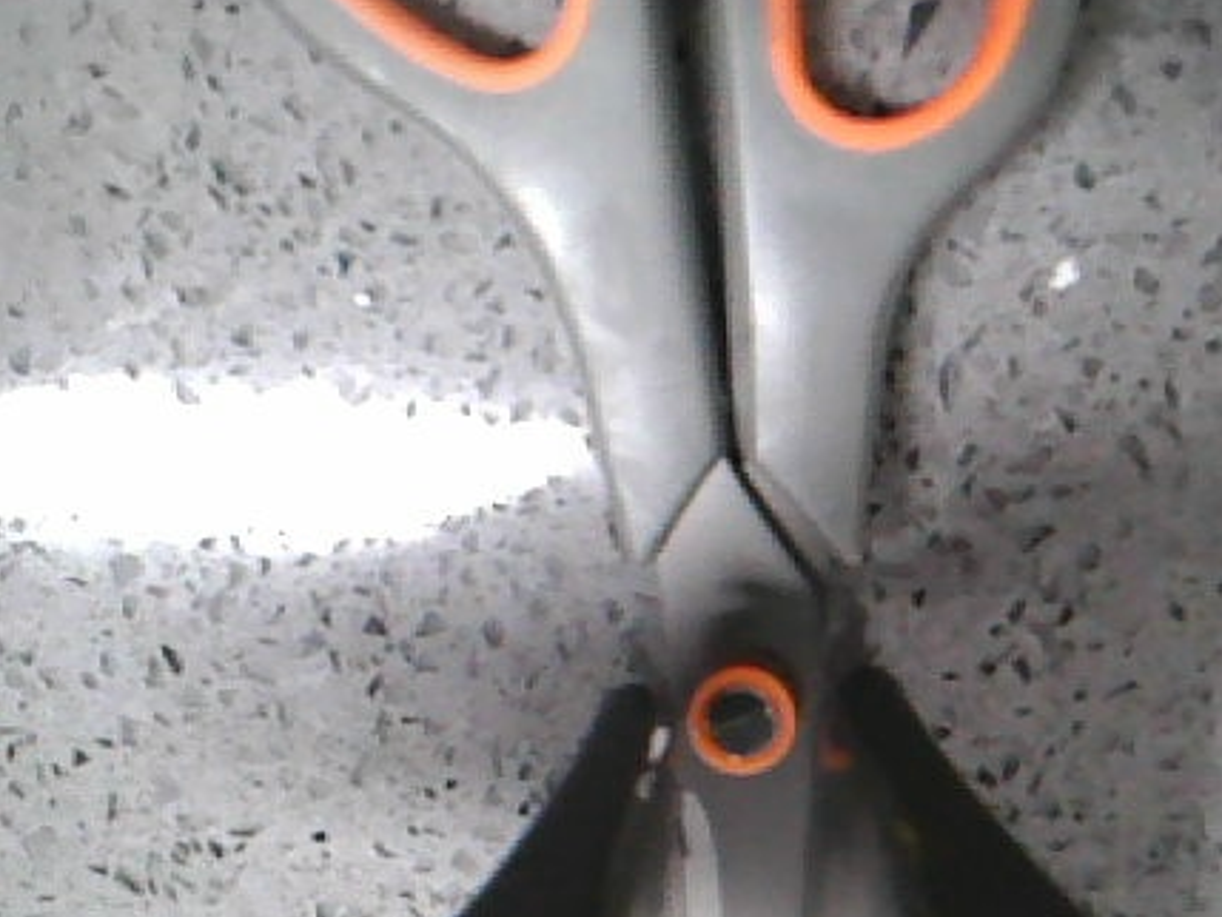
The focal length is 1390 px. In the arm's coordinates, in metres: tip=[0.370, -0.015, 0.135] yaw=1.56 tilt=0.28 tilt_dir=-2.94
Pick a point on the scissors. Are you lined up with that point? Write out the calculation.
Scissors: at (761, 915)
Where the gripper would land: (753, 726)
Offset right in the image: about 0.000 m
Offset up in the image: about -0.020 m
Image right, in the arm's axes = (cos(yaw), sin(yaw)) = (cos(1.56), sin(1.56)) = (0.011, 1.000)
Image up, in the arm's axes = (-sin(yaw), cos(yaw)) = (-1.000, 0.011)
Move = offset right * image right + offset up * image up = 0.000 * (0.011, 1.000) + (-0.020) * (-1.000, 0.011) = (0.020, 0.000) m
Target = tip + move = (0.370, -0.015) + (0.020, 0.000) = (0.390, -0.015) m
Length of the move = sqrt(0.020^2 + 0.000^2) = 0.02000 m
Lined up (within 0.02 m)? 0.02000 >= 0.02, so no
